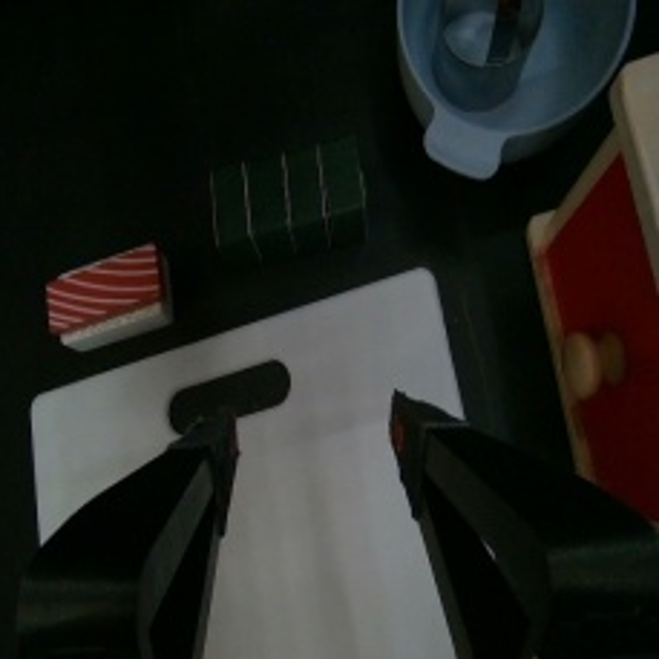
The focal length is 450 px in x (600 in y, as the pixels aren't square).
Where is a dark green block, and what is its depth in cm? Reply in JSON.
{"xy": [341, 162], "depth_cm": 24.5}
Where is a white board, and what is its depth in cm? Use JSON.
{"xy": [326, 617], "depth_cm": 26.1}
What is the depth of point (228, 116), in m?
0.32
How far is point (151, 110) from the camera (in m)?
0.33
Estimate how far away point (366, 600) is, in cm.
26.0
